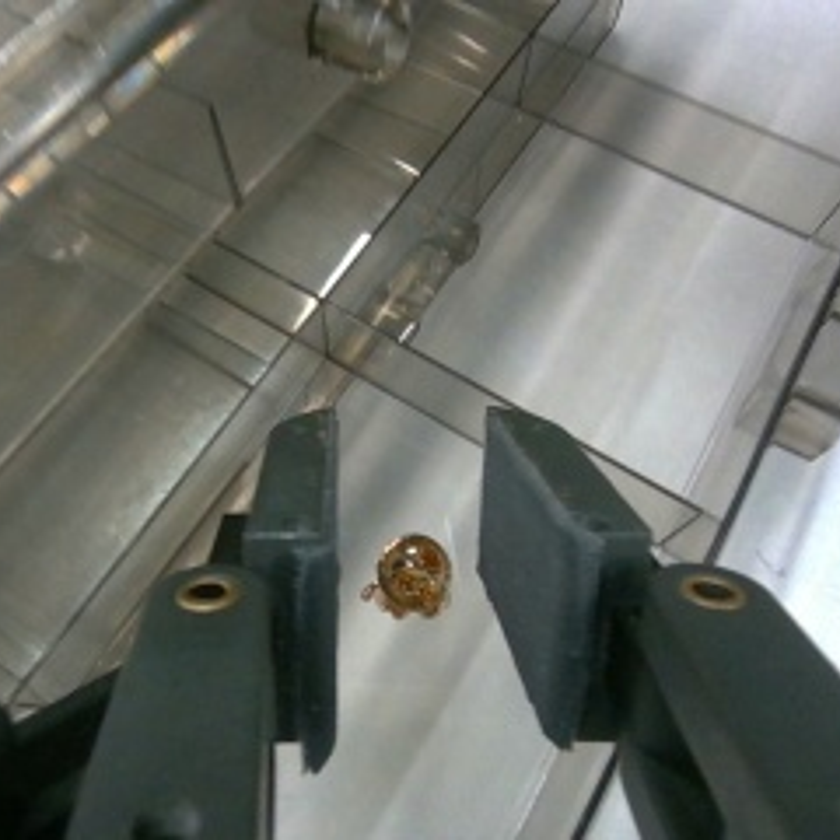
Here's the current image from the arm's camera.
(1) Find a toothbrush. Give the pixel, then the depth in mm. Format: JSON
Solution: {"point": null, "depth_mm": null}
